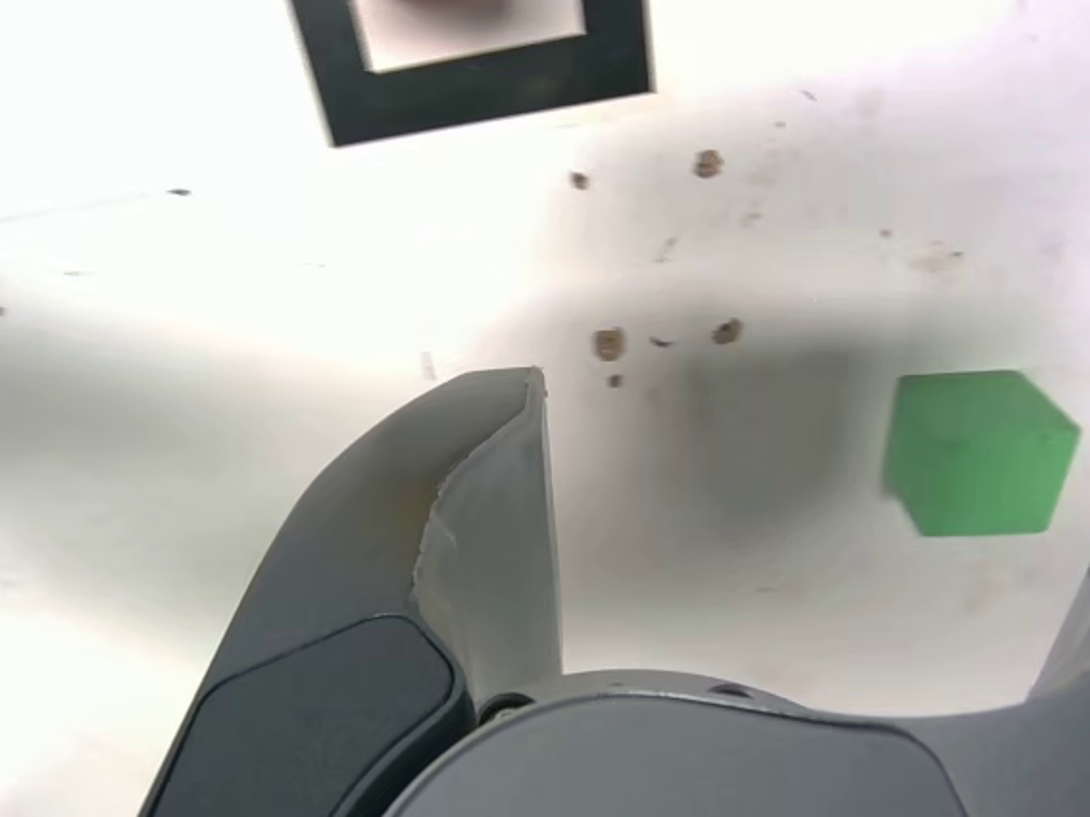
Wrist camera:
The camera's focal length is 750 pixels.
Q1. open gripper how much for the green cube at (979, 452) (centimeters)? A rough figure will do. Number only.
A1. 6

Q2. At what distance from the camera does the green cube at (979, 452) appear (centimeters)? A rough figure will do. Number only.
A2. 23

